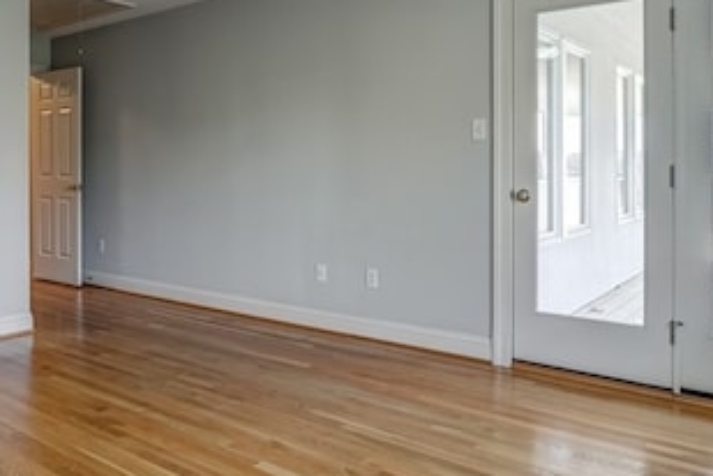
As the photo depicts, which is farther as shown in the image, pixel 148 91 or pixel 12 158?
pixel 148 91

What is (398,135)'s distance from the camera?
4407 millimetres

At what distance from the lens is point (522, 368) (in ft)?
13.3

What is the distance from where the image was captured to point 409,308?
4458 millimetres

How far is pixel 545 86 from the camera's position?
3.91 meters

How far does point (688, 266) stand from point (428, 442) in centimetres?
162

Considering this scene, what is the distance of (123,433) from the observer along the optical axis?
286cm

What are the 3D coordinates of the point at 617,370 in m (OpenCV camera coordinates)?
(1.32, 0.67, 3.83)

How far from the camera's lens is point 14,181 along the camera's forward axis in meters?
4.35

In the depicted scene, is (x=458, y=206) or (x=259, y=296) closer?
(x=458, y=206)

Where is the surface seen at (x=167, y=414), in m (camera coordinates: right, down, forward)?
(-0.89, 0.81, 3.10)

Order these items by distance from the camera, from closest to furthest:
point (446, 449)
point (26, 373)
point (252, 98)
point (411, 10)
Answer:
point (446, 449) < point (26, 373) < point (411, 10) < point (252, 98)

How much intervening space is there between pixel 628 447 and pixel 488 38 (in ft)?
7.44

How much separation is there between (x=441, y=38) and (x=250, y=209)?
6.40ft

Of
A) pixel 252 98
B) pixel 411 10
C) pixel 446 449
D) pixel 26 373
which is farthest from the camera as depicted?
pixel 252 98

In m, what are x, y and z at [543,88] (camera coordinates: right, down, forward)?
(1.02, -0.85, 3.91)

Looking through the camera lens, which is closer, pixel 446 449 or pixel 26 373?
pixel 446 449

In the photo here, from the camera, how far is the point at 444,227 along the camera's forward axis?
4281 mm

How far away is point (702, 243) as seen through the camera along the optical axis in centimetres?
355

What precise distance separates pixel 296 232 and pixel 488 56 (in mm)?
1828

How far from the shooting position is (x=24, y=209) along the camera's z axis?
443cm

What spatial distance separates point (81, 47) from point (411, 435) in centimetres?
513

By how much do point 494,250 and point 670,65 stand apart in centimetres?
131
